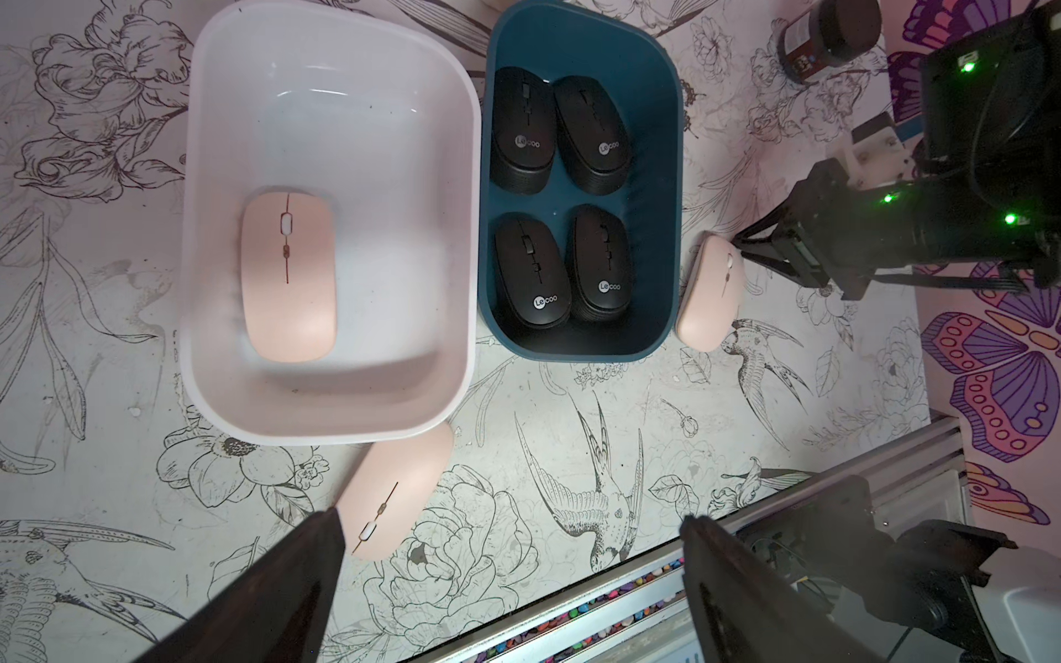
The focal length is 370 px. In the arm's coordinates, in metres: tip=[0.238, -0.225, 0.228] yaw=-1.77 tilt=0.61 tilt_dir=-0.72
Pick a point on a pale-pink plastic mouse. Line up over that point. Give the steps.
Pale-pink plastic mouse: at (388, 491)
Going straight down, the gripper lands at: (437, 420)
Offset right in the picture: about -0.028 m
Offset up in the picture: about -0.053 m
Picture right, in the arm's axes = (cos(yaw), sin(yaw)) = (cos(-1.77), sin(-1.77)) = (-0.198, -0.980)
Picture up, in the arm's axes = (-sin(yaw), cos(yaw)) = (0.980, -0.198)
Move = offset right * picture right + offset up * picture up = -0.028 * (-0.198, -0.980) + (-0.053) * (0.980, -0.198) = (-0.046, 0.038) m
New position = tip + move = (0.238, -0.225) + (-0.046, 0.038) = (0.192, -0.187) m
Length of the move = sqrt((-0.046)^2 + 0.038^2) = 0.060 m
Lined up already (within 0.02 m)? 0.060 >= 0.02, so no
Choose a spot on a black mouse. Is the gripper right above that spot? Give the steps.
Black mouse: at (591, 134)
Going straight down, the gripper lands at: (437, 420)
Offset right in the picture: about 0.132 m
Offset up in the picture: about 0.215 m
Picture right, in the arm's axes = (cos(yaw), sin(yaw)) = (cos(-1.77), sin(-1.77)) = (-0.198, -0.980)
Picture up, in the arm's axes = (-sin(yaw), cos(yaw)) = (0.980, -0.198)
Move = offset right * picture right + offset up * picture up = 0.132 * (-0.198, -0.980) + 0.215 * (0.980, -0.198) = (0.185, -0.172) m
New position = tip + move = (0.238, -0.225) + (0.185, -0.172) = (0.423, -0.397) m
Length of the move = sqrt(0.185^2 + (-0.172)^2) = 0.253 m
Lined up (within 0.02 m)? 0.253 >= 0.02, so no
